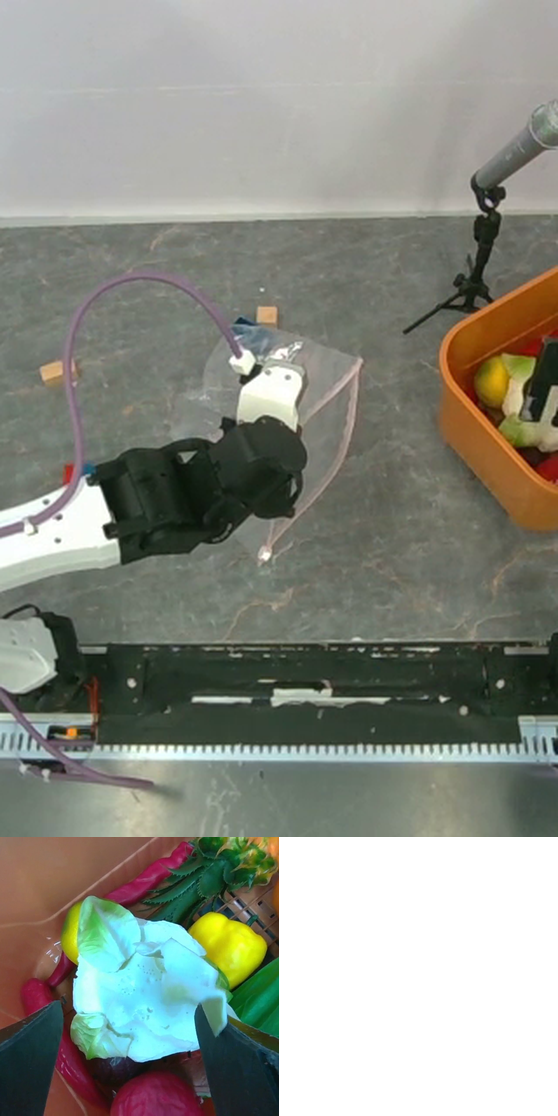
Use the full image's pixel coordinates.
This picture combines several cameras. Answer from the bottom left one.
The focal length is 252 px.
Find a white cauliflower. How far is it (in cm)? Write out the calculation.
Location: (142, 994)
Edges: (147, 1061), (154, 922)
Size in the image = √((154 − 147)² + (1061 − 922)²) = 139 px
True size ≈ 9.9 cm
Distance from the camera = focal length × true size ÷ size in the image = 252 × 9.9 ÷ 139 = 17.9 cm
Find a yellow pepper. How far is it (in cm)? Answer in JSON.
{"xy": [229, 944], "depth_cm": 20.4}
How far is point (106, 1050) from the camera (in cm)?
17.7
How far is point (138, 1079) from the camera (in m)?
0.20
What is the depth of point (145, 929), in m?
0.18
